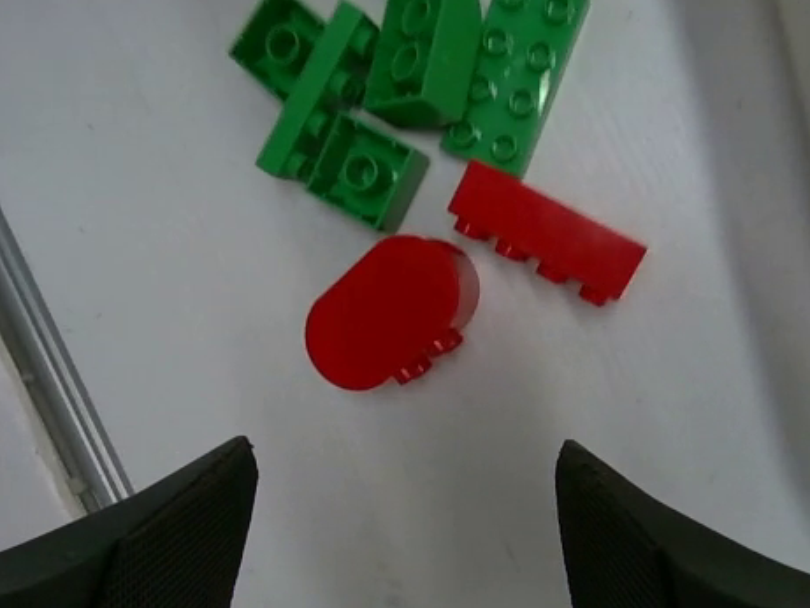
What does the red lego at (496, 206) measure across, in mm? Answer in a sentence. It measures about 19 millimetres.
Along its longest axis, how long is the red lego at (496, 206), in mm? Answer in a sentence. I make the red lego at (496, 206) about 63 millimetres.
